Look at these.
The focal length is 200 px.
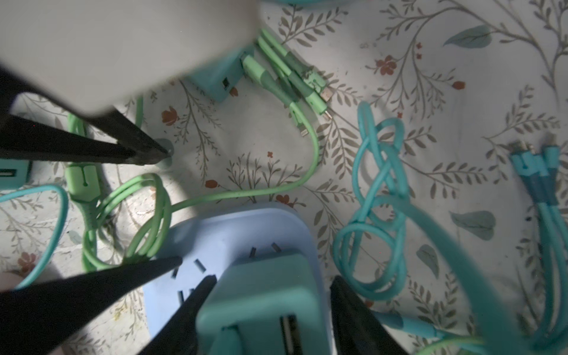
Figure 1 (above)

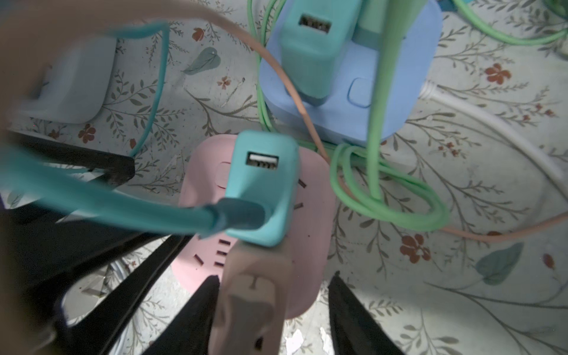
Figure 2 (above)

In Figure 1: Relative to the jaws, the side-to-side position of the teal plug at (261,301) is 0.3 centimetres left.
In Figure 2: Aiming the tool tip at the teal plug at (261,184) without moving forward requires 0.4 centimetres left and 5.0 centimetres up.
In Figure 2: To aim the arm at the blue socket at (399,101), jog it 7.5 centimetres right and 7.0 centimetres up.
